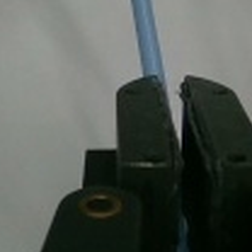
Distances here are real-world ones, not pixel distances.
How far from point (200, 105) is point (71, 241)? ~0.037m
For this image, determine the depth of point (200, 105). ~0.090m
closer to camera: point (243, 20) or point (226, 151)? Point (226, 151)
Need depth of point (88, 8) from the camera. ~0.175m
